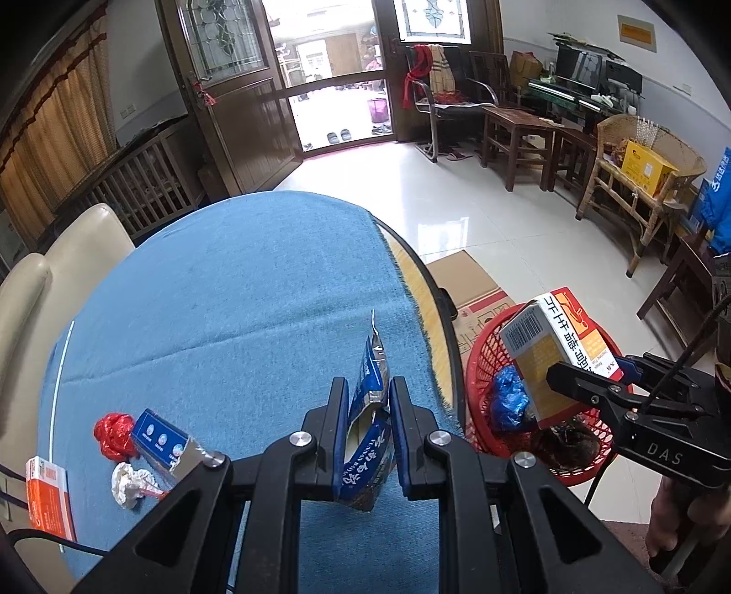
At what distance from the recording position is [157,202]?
1.535 m

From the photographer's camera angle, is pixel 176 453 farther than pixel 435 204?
No

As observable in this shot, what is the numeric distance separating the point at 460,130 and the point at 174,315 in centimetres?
259.7

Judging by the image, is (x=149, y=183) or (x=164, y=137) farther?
(x=149, y=183)

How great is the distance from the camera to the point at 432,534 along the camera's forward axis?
16.0 cm

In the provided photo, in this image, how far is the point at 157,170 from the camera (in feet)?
4.470

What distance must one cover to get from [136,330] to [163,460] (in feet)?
0.964

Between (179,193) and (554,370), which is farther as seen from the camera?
(179,193)

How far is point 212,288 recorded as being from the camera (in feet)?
1.223

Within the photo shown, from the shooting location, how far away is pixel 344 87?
2.145 metres

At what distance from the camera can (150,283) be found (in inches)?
16.62

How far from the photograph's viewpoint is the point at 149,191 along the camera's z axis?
1448 millimetres

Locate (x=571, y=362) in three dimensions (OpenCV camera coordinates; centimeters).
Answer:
(12.3, 2.9, 13.2)

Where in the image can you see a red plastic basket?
(480, 365)

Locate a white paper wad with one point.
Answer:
[130, 481]

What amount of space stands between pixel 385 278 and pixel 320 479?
278 millimetres

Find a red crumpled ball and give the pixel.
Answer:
(112,434)

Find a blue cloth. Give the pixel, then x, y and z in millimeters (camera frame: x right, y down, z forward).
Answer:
[219,293], at (-207, -30, 362)

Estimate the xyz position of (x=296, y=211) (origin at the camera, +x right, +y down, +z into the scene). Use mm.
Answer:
(-121, -183, 467)

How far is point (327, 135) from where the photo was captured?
99.48 inches

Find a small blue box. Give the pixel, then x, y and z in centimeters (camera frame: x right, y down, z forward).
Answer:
(159, 441), at (-18.0, 11.2, 17.9)

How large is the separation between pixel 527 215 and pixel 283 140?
1.952 metres
